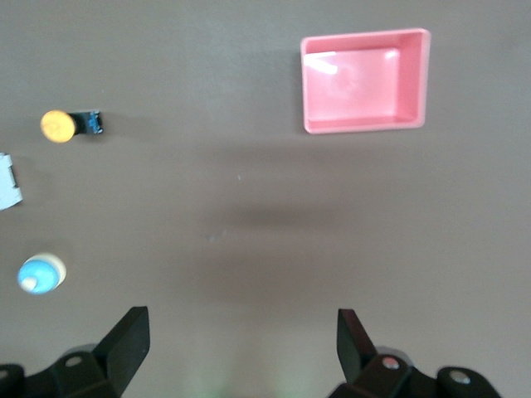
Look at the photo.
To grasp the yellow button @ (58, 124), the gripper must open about 0.041 meters.
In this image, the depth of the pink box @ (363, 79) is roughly 0.443 meters.
